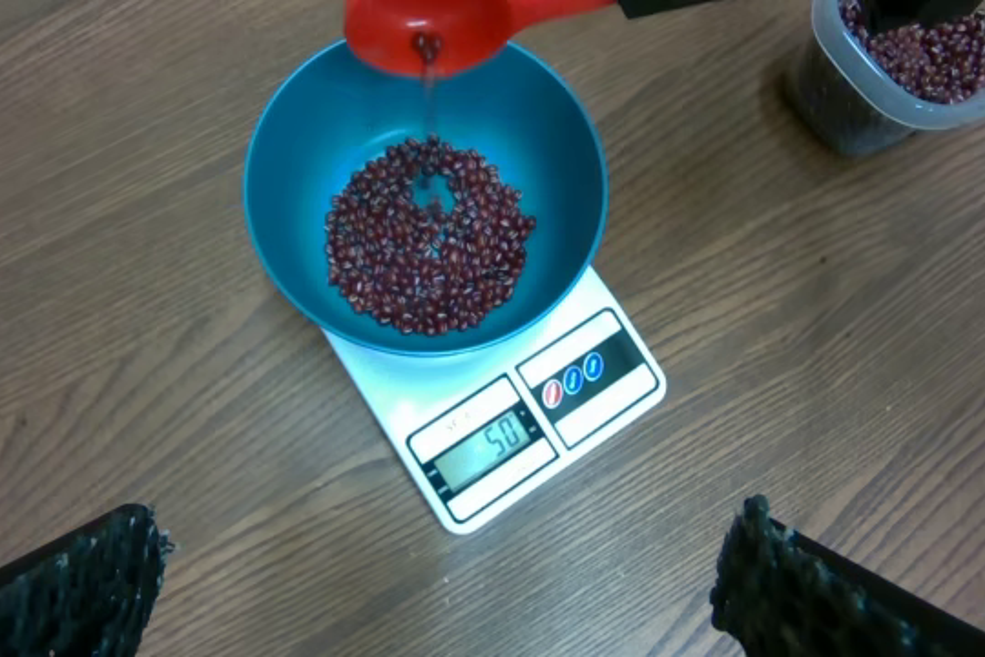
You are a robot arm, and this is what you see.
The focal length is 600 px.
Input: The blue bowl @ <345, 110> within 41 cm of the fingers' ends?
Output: yep
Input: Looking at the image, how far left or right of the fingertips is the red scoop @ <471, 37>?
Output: Approximately 0.8 cm right.
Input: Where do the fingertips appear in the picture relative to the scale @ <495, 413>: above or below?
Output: The fingertips appear below the scale @ <495, 413> in the picture.
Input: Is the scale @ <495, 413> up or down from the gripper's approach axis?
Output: To aim directly at the scale @ <495, 413>, the end effector must shift, in its own frame, down.
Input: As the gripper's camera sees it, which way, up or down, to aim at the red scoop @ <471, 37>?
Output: Should be up.
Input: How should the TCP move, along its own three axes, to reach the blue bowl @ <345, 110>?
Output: It's 5.6 cm left, 3.8 cm up and 26.4 cm forward in the gripper's frame.
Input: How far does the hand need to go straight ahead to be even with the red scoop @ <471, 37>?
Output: Around 18.8 cm forward.
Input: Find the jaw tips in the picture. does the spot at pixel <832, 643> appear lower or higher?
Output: In the picture, the spot at pixel <832, 643> appears lower than the jaw tips.
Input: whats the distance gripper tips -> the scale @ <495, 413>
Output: About 23.6 cm straight-line.
